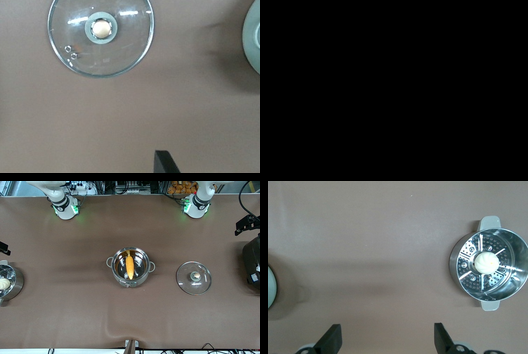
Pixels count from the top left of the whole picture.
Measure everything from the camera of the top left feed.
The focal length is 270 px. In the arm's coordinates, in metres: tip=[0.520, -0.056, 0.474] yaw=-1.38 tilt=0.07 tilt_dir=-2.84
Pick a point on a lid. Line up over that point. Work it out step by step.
Lid: pixel (100, 24)
Where the gripper would land: (85, 56)
Offset right in the picture ≈ 0.033 m
Offset up in the picture ≈ 0.076 m
Picture right, in the arm's axes = (cos(yaw), sin(yaw)) = (cos(-1.38), sin(-1.38)) = (0.190, -0.982)
Picture up, in the arm's axes = (-sin(yaw), cos(yaw)) = (0.982, 0.190)
Move = offset right × picture right + offset up × picture up = 0.033 × (0.190, -0.982) + 0.076 × (0.982, 0.190) = (0.081, -0.018) m
Target = tip + move = (0.520, -0.056) + (0.081, -0.018) = (0.601, -0.074) m
Length of the move = √(0.081² + (-0.018)²) = 0.083 m
Lined up before the move (within 0.02 m)? 0.083 ≥ 0.02, so no
